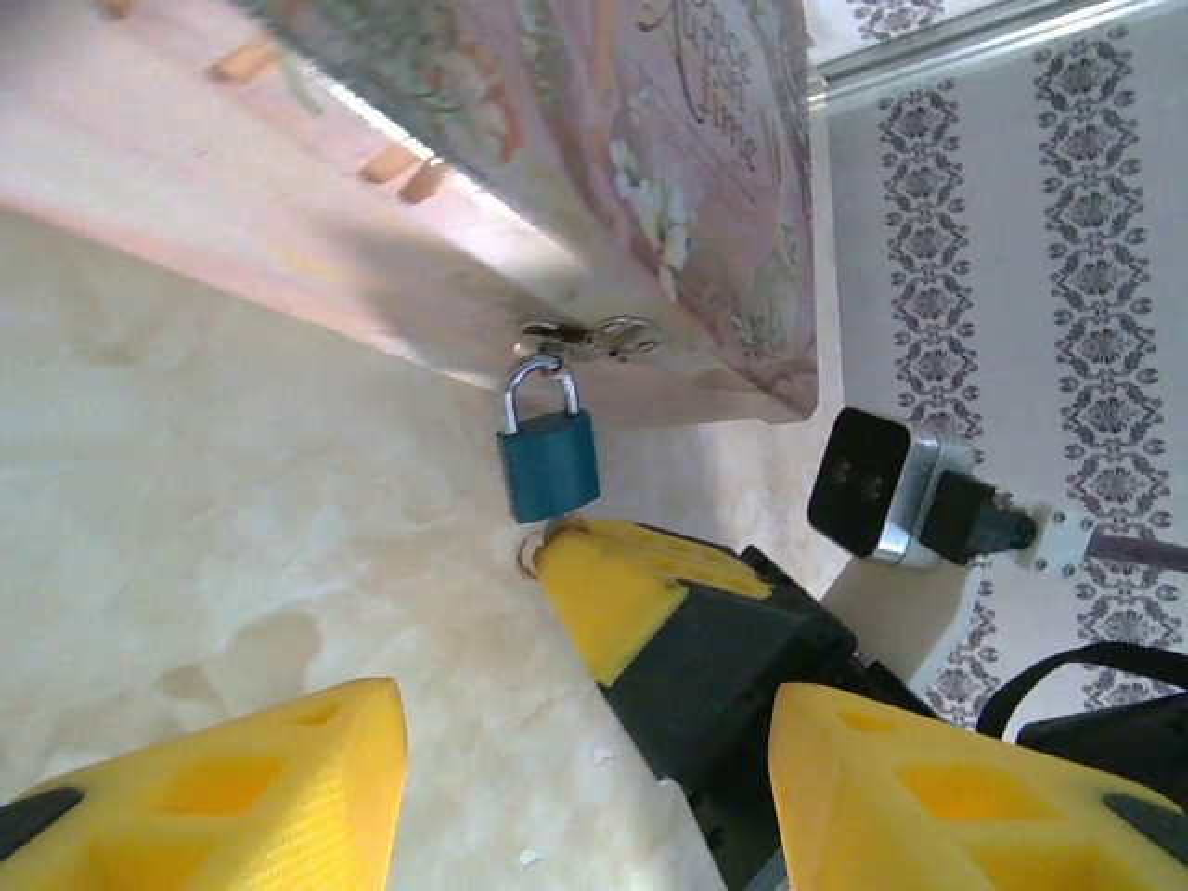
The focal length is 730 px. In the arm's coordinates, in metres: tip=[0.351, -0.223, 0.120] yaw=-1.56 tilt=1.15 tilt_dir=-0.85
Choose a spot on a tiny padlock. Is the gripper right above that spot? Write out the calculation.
Tiny padlock: pixel (550, 464)
Where the gripper would land: (143, 665)
Error right in the picture ≈ 0.067 m
Error up in the picture ≈ 0.046 m
Picture right, in the arm's axes = (cos(yaw), sin(yaw)) = (cos(-1.56), sin(-1.56)) = (0.011, -1.000)
Picture up, in the arm's axes = (-sin(yaw), cos(yaw)) = (1.000, 0.011)
Move = error right · picture right + error up · picture up = 0.067 · (0.011, -1.000) + 0.046 · (1.000, 0.011) = (0.047, -0.066) m
New position = tip + move = (0.351, -0.223) + (0.047, -0.066) = (0.398, -0.289) m
Distance to move = √(0.047² + (-0.066)²) = 0.081 m
Lined up (within 0.02 m)? 0.081 ≥ 0.02, so no
